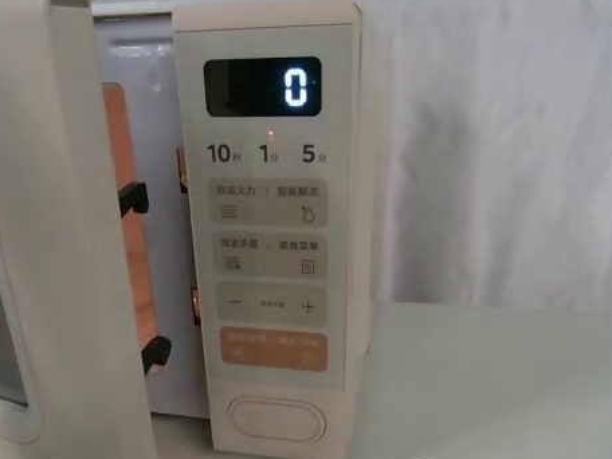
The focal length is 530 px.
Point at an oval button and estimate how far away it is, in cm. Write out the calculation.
Location: (278, 419)
Endpoints: (228, 414), (325, 424)
Span in pixels = √((325 − 228)² + (424 − 414)²) = 98 px
Real span ≈ 5.7 cm
Depth = focal length × real span ÷ span in pixels = 530 × 5.7 ÷ 98 = 30.8 cm
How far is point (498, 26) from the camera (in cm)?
51.3
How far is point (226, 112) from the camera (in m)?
0.24
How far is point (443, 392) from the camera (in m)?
0.40
